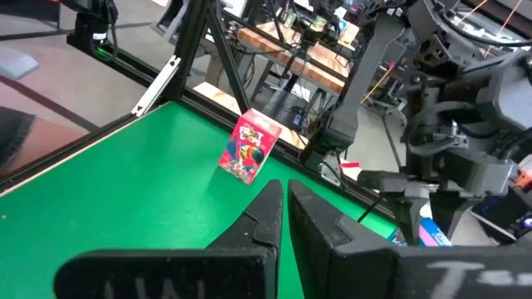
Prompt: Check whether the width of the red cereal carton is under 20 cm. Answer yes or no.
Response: Yes

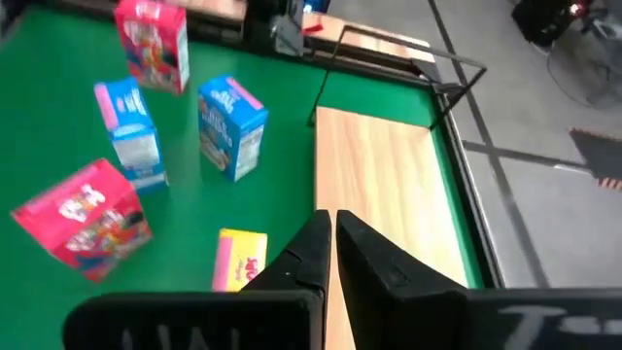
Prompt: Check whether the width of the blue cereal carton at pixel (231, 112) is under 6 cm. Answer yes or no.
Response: No

